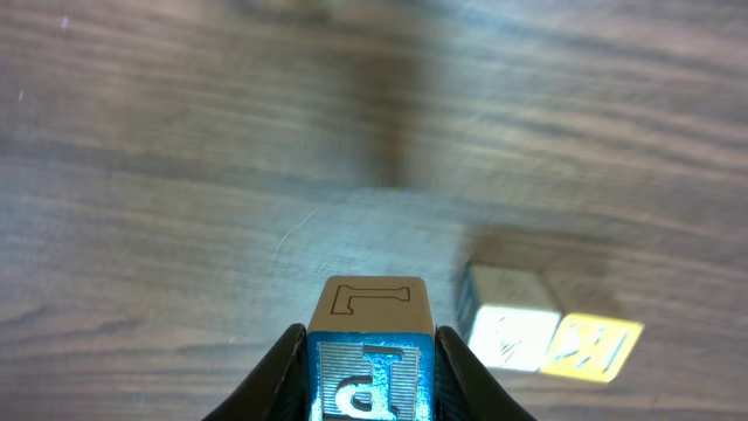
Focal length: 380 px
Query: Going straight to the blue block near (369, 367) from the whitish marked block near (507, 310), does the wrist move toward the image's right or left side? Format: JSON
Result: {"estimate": "left"}
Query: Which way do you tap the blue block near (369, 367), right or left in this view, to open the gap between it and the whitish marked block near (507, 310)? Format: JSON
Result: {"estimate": "left"}
